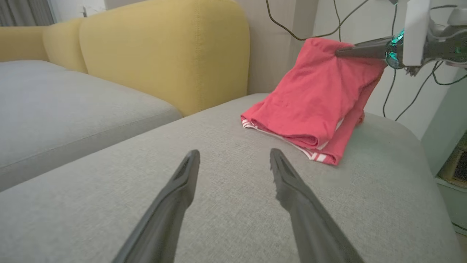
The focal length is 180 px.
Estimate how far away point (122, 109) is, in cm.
49.4
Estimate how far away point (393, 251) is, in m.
0.155
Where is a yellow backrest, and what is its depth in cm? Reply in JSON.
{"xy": [164, 55], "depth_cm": 60.8}
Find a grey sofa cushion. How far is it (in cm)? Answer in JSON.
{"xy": [219, 219], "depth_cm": 16.5}
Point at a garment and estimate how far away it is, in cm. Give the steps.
Pixel: (313, 106)
Edge pixels: (290, 142), (338, 41)
Size in the image = √((338 - 290)² + (142 - 41)²) = 112 px
Actual size ≈ 19.2 cm
Distance from the camera = focal length · actual size / size in the image = 180 · 19.2 / 112 = 30.9 cm
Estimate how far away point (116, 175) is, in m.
0.218
